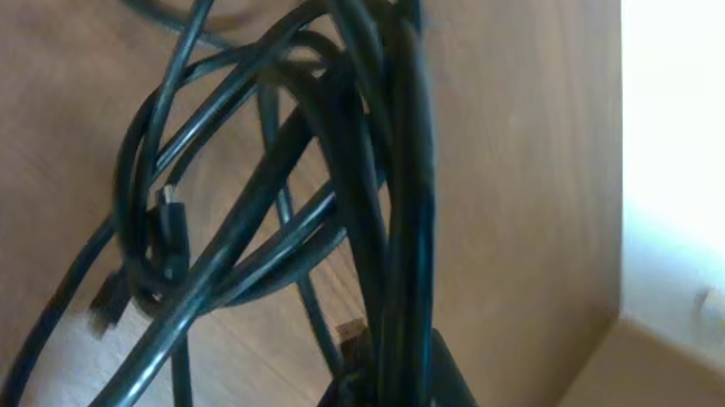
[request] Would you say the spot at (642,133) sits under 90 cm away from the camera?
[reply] yes
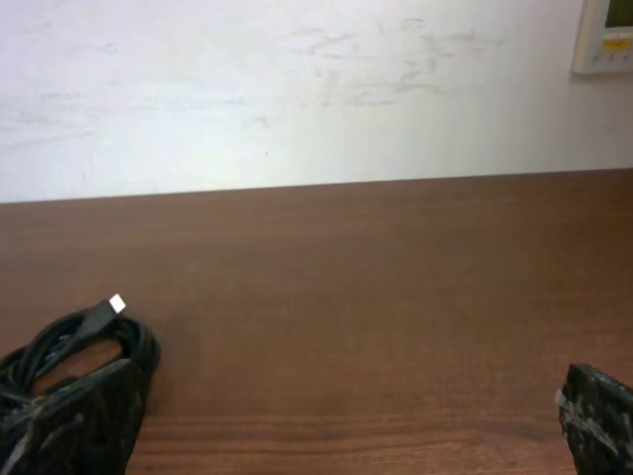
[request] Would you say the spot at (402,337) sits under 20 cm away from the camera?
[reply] no
